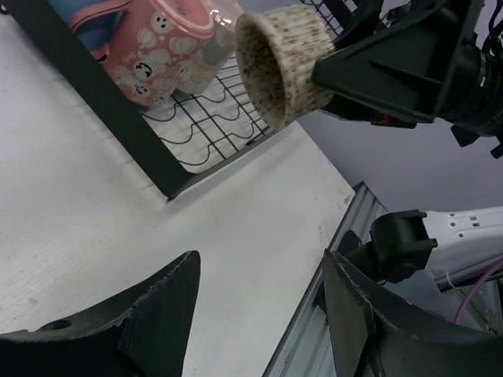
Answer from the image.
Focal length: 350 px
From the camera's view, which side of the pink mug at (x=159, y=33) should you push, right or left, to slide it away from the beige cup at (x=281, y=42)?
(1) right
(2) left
1
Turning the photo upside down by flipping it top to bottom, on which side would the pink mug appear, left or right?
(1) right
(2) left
2
